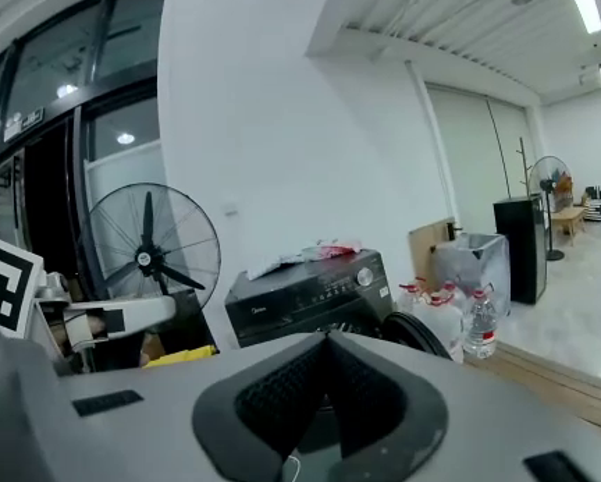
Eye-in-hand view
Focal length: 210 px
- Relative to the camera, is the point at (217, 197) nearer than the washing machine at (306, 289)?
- no
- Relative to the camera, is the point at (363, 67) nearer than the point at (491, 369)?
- no
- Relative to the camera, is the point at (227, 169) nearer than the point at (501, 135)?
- yes
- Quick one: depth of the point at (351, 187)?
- around 1.50 m
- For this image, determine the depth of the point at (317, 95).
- around 1.41 m
